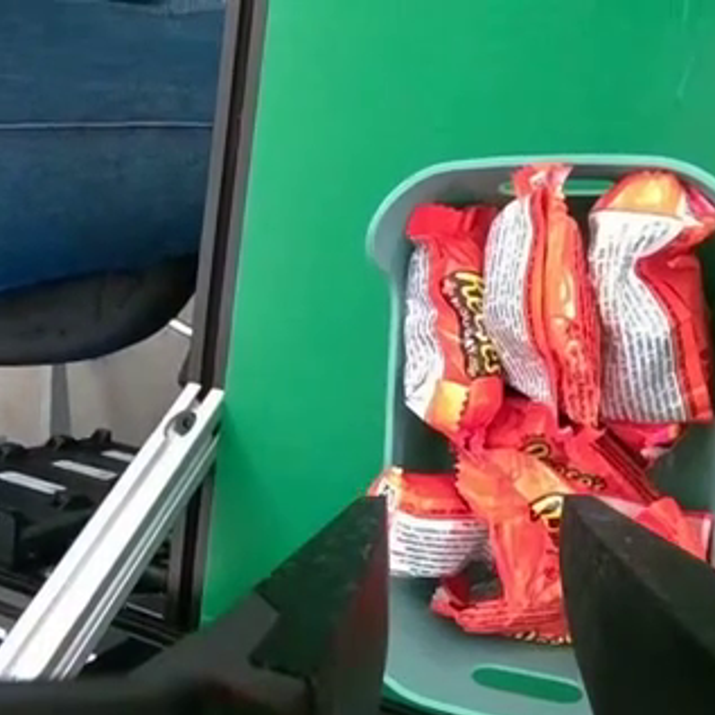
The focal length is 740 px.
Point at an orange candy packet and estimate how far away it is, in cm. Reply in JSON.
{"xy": [652, 217], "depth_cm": 18.0}
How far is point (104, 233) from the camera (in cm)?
50.7
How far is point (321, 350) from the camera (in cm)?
28.2
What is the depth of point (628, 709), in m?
0.088
